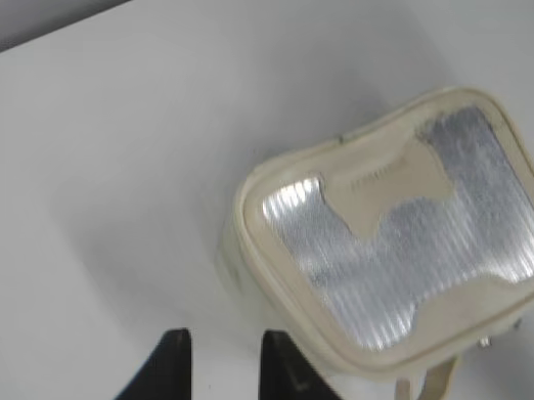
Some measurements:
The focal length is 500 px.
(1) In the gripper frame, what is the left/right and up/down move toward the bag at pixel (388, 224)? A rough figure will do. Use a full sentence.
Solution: It's 0.10 m right and 0.03 m down in the gripper's frame.
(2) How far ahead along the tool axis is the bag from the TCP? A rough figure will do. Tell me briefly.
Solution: Approximately 0.17 m.
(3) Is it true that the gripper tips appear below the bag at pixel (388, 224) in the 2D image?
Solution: Yes.
